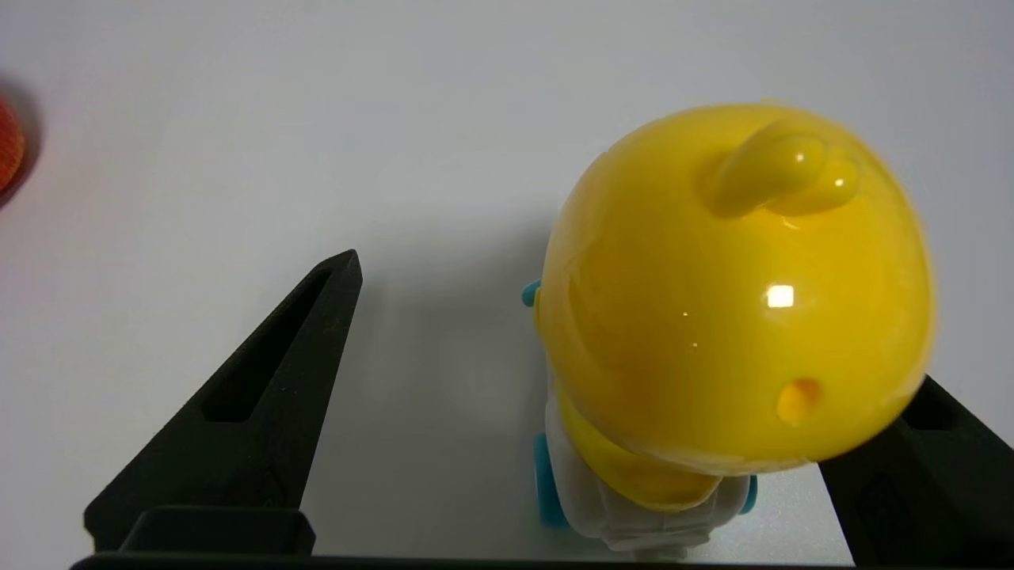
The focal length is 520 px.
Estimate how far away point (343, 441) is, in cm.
16.1
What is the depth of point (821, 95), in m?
0.21
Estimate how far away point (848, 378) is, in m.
0.06
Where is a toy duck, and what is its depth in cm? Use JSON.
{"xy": [737, 300], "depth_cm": 6.3}
